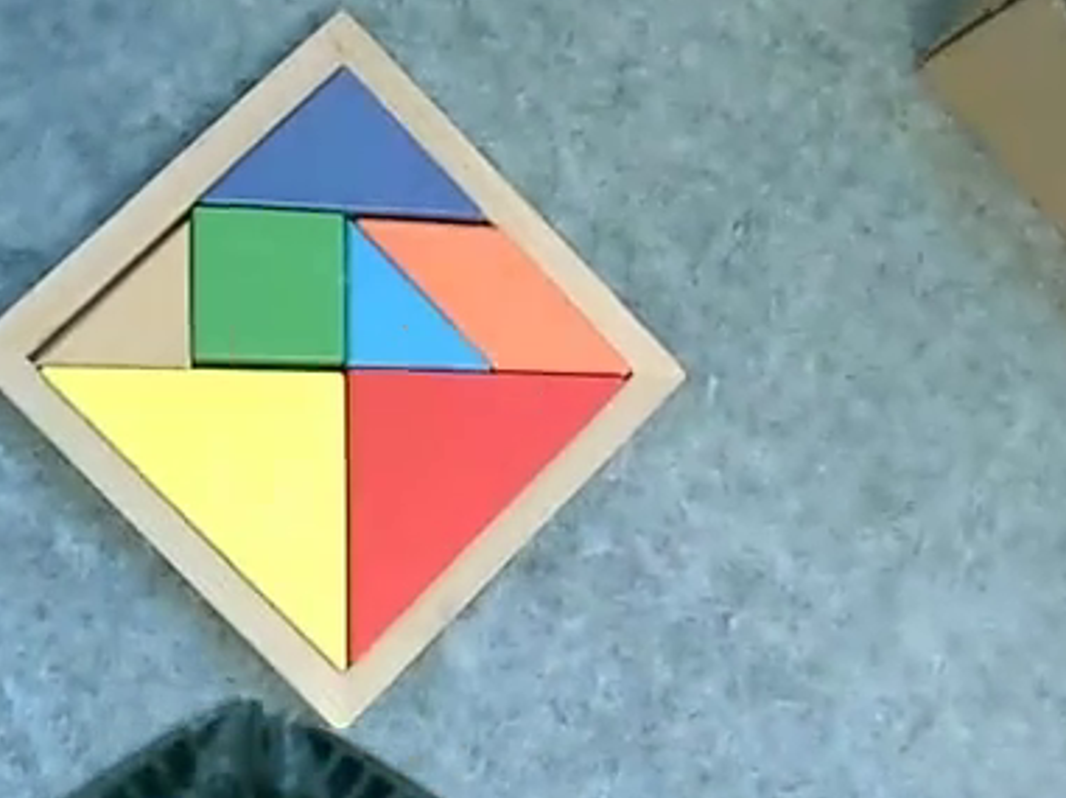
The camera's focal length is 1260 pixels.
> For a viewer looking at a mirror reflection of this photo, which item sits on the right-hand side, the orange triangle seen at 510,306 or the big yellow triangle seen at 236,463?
The big yellow triangle.
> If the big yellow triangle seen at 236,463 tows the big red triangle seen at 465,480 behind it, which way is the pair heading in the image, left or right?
Left.
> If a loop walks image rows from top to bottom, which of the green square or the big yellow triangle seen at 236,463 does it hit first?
The green square.
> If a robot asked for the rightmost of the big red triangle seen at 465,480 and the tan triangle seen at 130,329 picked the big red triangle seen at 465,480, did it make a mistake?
No.
